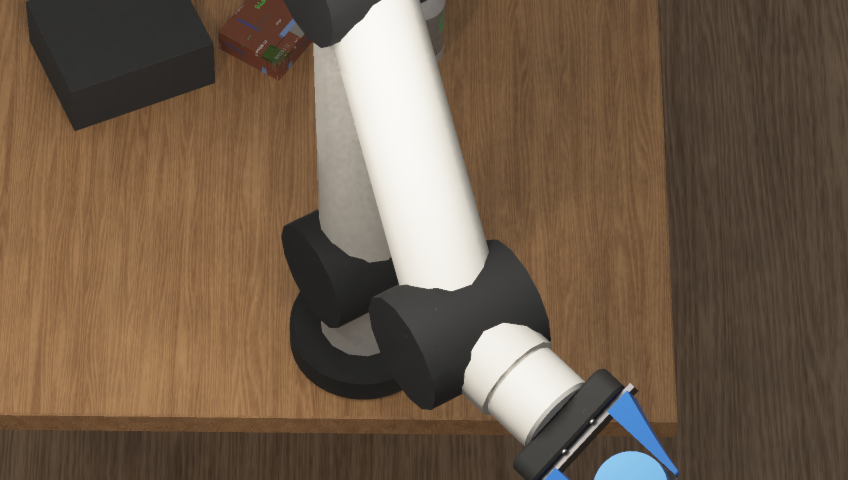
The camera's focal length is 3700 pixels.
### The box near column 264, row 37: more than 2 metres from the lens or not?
Yes

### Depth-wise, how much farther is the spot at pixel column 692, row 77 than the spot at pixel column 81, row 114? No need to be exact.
The spot at pixel column 692, row 77 sits 1.0 metres further back.

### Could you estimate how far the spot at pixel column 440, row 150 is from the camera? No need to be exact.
3.1 metres, roughly.

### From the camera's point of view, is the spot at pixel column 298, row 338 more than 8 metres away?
No

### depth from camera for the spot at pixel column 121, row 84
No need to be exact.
It's 3.7 metres away.

